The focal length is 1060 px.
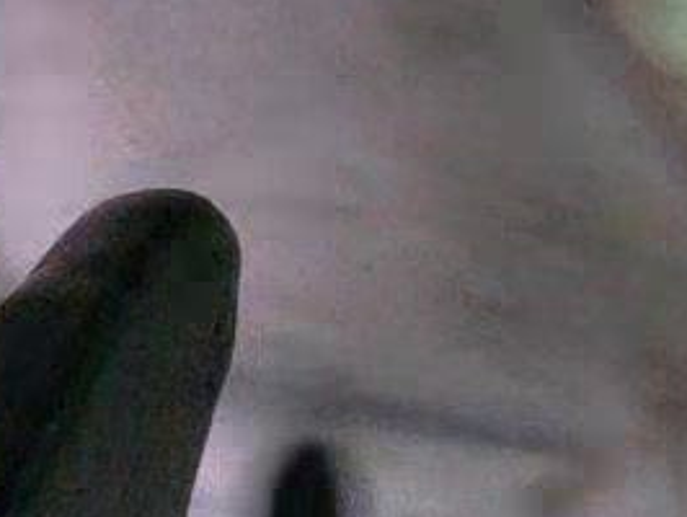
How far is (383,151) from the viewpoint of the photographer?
782 mm

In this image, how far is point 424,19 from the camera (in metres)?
0.788

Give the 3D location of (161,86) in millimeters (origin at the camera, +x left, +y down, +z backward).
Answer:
(127, -123, -773)

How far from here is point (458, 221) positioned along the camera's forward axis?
2.531 ft

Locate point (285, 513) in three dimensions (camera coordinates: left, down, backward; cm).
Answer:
(3.2, 15.0, -64.7)

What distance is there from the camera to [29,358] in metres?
0.072

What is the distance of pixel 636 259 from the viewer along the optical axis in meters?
0.757

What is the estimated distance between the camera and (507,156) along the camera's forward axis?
2.570ft

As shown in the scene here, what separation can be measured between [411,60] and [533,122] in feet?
0.338

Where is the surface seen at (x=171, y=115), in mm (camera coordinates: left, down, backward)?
(120, -102, -771)

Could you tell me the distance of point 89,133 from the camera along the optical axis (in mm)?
770

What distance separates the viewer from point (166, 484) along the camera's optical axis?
9.2 cm

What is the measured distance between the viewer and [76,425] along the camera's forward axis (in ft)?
0.222
